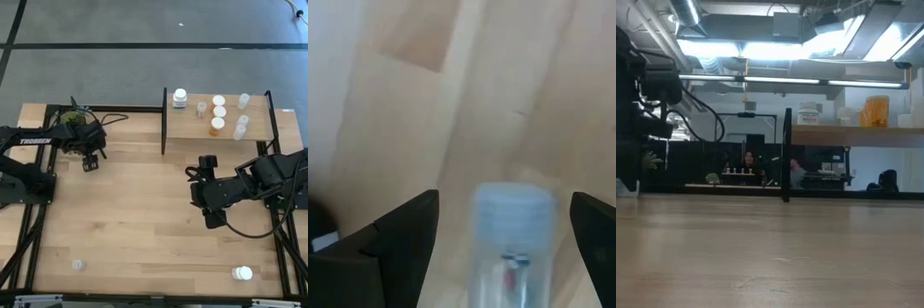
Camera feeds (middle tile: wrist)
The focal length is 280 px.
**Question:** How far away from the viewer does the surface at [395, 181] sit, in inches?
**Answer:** Roughly 5.6 in

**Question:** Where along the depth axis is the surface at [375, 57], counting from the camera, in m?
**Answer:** Roughly 0.135 m

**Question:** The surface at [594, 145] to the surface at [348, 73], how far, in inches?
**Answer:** Roughly 4.7 in

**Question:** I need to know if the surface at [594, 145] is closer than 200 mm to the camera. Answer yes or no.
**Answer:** Yes

